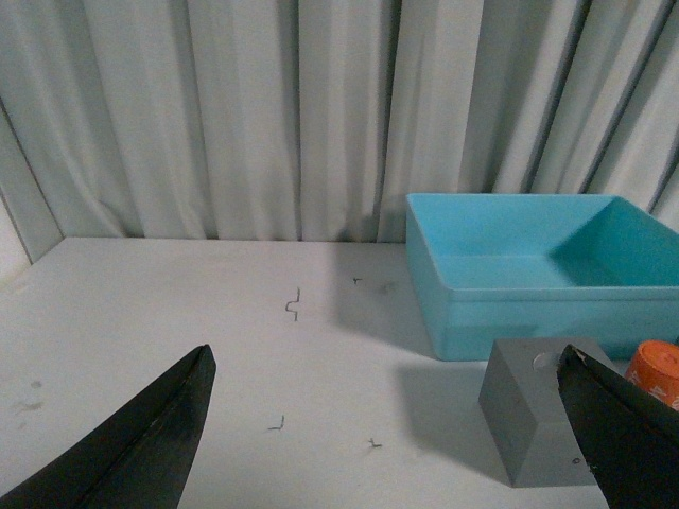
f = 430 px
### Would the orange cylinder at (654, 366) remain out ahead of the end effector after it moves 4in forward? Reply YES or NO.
YES

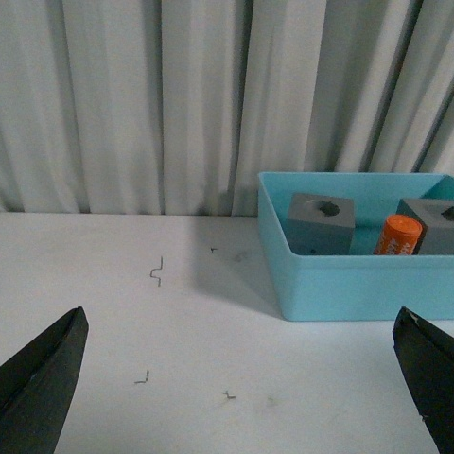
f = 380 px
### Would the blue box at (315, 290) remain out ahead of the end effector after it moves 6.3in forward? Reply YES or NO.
YES

